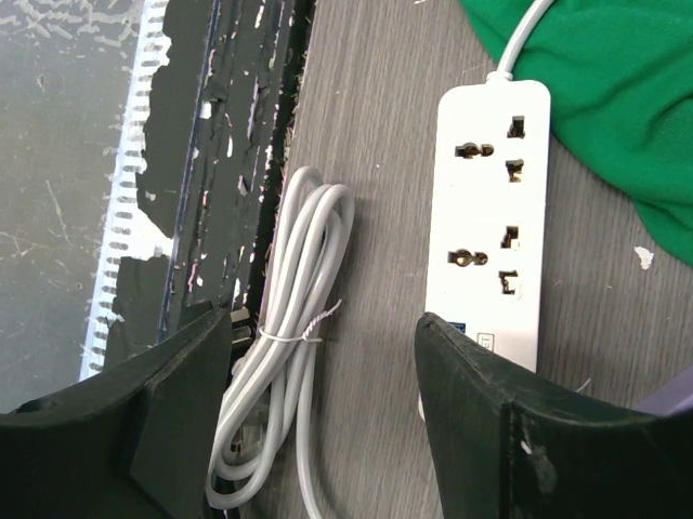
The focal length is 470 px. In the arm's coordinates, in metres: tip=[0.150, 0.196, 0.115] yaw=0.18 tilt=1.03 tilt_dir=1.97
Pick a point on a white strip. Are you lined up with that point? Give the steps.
White strip: at (134, 238)
Where the gripper would land if lowered vertically: (393, 319)
Gap right in the image ≈ -0.181 m
Gap up in the image ≈ 0.056 m
Image right, in the arm's axes = (cos(yaw), sin(yaw)) = (cos(0.18), sin(0.18)) = (0.984, 0.179)
Image up, in the arm's axes = (-sin(yaw), cos(yaw)) = (-0.179, 0.984)
Move = gap right * image right + gap up * image up = -0.181 * (0.984, 0.179) + 0.056 * (-0.179, 0.984) = (-0.188, 0.023) m
Goal = tip + move = (0.150, 0.196) + (-0.188, 0.023) = (-0.038, 0.219) m
Distance to move = sqrt((-0.188)^2 + 0.023^2) = 0.189 m
Lined up (within 0.02 m)? 0.189 >= 0.02, so no
